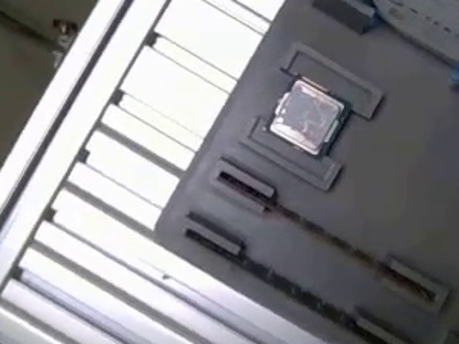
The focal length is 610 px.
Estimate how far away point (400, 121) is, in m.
0.345
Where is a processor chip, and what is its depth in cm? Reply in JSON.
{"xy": [309, 116], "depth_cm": 33.4}
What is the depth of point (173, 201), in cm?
34.6
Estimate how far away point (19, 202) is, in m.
0.357
